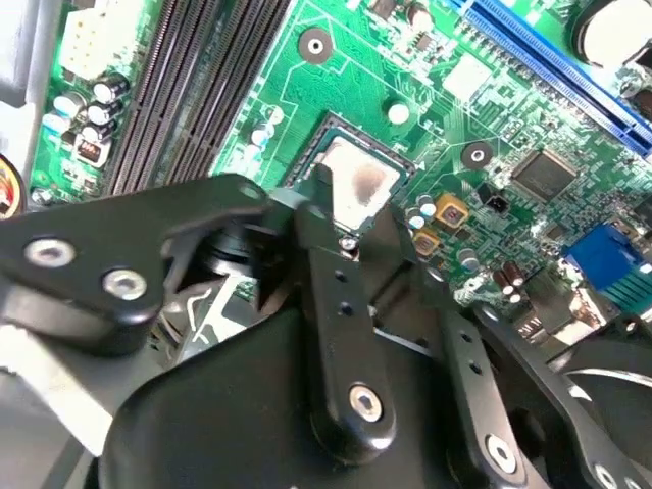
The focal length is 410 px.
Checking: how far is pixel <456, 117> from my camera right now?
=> Roughly 0.152 meters.
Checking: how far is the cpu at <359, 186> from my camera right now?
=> Roughly 0.164 meters.
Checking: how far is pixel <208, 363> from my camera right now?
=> Roughly 0.065 meters.
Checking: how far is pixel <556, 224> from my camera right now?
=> Roughly 0.176 meters.
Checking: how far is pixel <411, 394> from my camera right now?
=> Roughly 0.080 meters.
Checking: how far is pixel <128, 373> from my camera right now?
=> Roughly 0.064 meters.
